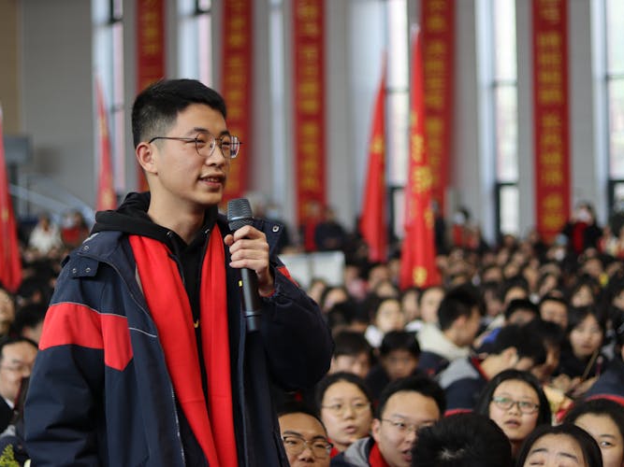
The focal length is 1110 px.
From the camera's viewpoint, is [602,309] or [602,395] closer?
[602,395]

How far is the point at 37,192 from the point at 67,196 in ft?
1.78

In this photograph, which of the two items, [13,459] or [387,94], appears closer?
[13,459]

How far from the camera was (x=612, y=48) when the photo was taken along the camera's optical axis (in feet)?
46.7

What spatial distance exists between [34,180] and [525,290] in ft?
46.9

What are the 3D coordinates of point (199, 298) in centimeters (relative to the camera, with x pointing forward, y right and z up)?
(188, -19, -11)

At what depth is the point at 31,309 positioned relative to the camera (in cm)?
521

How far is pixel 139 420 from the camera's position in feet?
5.75

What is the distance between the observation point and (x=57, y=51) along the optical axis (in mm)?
20226

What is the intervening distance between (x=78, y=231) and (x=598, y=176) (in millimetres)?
6880

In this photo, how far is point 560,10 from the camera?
14.1 meters

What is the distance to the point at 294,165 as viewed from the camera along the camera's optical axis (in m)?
16.3

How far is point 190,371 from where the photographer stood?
1.80 metres

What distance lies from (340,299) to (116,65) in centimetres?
1365

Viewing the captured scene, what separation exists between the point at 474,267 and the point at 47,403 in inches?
355

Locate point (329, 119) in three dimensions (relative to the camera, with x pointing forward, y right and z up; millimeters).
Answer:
(16067, 257, 1656)

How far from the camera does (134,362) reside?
1.75 meters

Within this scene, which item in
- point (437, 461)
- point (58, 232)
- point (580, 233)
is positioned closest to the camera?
point (437, 461)

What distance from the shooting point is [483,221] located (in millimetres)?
15053

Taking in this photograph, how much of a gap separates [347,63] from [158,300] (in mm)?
14285

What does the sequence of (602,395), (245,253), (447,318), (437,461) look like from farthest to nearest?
(447,318) > (602,395) > (437,461) > (245,253)

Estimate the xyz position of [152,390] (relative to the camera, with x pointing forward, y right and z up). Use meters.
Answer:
(1.73, -0.25, -0.25)

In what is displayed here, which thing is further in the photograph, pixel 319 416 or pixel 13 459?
pixel 319 416
